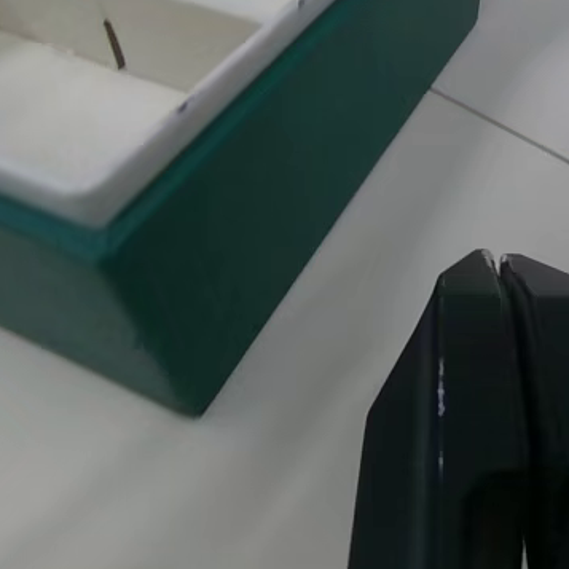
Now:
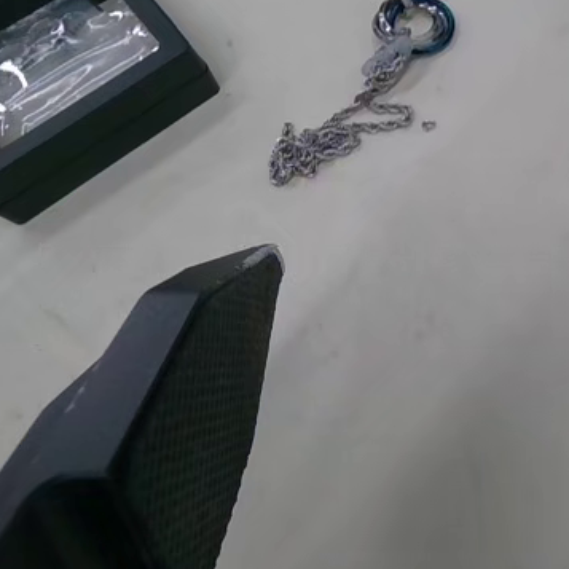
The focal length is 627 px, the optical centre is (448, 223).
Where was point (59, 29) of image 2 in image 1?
out of view
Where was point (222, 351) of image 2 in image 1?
on the gripper
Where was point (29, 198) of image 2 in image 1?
out of view
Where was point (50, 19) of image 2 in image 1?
out of view
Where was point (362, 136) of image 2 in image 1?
out of view
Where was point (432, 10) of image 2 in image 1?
out of view
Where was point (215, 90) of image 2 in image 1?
out of view
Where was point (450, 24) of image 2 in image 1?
out of view
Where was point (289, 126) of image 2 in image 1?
out of view
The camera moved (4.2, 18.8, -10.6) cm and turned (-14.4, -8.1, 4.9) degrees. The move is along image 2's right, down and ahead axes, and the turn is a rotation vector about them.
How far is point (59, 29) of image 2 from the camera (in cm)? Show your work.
In image 1: out of view, so can't triangulate
Depth by eye ≈ 18.8 cm
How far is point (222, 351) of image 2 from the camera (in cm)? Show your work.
In image 1: it moves with the camera, so can't triangulate
Depth by eye ≈ 7.6 cm
